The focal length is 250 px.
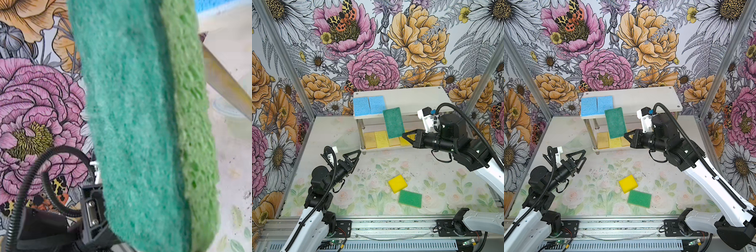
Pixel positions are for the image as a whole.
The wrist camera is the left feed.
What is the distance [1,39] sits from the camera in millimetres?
623

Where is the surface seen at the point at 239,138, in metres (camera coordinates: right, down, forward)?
(0.259, 0.027, 0.534)

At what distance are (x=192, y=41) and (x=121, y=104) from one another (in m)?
0.038

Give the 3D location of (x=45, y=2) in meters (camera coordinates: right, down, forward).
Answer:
(-0.176, -0.268, 0.640)

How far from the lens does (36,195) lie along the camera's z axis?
2.340 ft

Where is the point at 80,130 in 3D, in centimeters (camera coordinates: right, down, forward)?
(-11.2, 1.2, 73.1)

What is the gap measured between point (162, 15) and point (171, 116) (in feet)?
0.095

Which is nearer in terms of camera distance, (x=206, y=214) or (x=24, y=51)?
(x=206, y=214)

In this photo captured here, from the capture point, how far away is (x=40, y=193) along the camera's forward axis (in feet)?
2.347

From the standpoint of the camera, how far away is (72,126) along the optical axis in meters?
0.719

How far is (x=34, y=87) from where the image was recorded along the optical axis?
0.667 metres

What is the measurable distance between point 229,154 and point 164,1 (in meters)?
0.524

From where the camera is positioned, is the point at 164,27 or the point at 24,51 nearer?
the point at 164,27

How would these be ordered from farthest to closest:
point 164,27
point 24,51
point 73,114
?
point 73,114
point 24,51
point 164,27

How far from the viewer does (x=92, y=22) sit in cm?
11.3

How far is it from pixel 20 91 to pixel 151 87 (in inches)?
24.56

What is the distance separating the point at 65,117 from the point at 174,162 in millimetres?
650

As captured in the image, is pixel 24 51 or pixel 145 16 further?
pixel 24 51

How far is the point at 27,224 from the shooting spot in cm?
35.5

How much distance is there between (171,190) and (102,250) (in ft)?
0.862

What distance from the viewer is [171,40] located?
0.077 m

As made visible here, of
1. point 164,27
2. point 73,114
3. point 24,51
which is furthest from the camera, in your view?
point 73,114

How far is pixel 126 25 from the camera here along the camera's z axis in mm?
88
